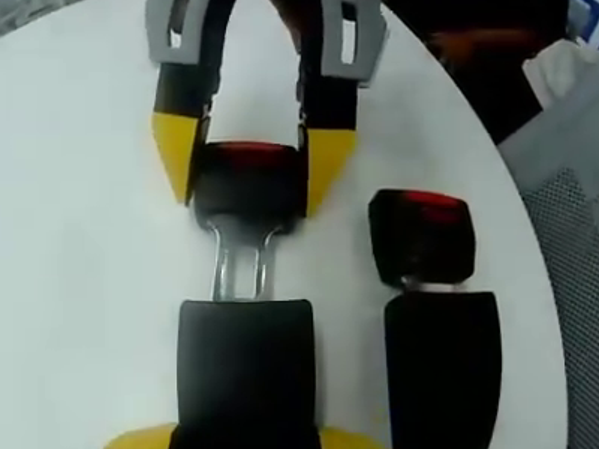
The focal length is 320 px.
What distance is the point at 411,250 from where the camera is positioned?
0.435 feet

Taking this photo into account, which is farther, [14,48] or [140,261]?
[14,48]

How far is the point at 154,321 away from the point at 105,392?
0.042m

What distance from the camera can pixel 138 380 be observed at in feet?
0.372

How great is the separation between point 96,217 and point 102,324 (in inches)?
2.45

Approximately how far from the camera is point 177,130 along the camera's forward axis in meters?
0.126

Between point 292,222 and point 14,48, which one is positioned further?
point 14,48

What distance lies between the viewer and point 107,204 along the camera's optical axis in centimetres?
15.5

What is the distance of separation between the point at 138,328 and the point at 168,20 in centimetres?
13.7

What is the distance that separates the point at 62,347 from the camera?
11.2cm

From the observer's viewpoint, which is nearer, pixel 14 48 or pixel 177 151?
pixel 177 151

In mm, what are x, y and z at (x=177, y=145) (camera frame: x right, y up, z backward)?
(-52, 36, -129)

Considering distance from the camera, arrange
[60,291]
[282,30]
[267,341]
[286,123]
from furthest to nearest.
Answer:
[282,30] → [286,123] → [60,291] → [267,341]

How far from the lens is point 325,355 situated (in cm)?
13.2

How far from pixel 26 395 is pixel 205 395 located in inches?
4.26

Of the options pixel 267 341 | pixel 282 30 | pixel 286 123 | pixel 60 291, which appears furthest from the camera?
pixel 282 30

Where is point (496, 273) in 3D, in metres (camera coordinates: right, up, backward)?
(0.124, -0.024, -0.169)

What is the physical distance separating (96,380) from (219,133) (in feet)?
0.514

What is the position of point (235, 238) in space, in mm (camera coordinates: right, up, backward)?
(-30, -7, -146)

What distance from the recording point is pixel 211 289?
0.456 feet

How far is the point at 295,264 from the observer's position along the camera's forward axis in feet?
0.500

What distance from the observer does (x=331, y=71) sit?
0.398 ft
